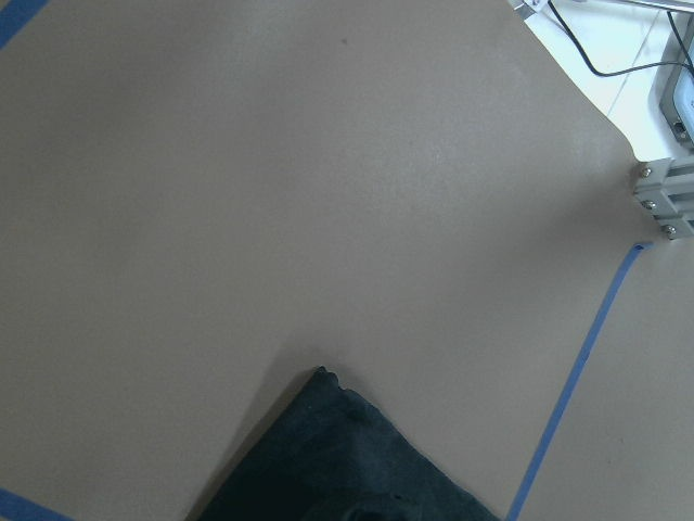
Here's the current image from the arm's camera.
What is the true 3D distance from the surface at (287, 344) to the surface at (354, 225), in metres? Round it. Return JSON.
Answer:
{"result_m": 0.08}
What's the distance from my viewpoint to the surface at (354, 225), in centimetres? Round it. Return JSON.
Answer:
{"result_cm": 29}
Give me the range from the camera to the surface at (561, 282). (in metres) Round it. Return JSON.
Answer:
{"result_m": 0.37}
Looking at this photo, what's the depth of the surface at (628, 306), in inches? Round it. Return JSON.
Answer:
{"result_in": 16}
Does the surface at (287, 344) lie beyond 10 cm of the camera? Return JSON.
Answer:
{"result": true}
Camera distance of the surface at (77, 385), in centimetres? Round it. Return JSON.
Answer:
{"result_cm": 23}
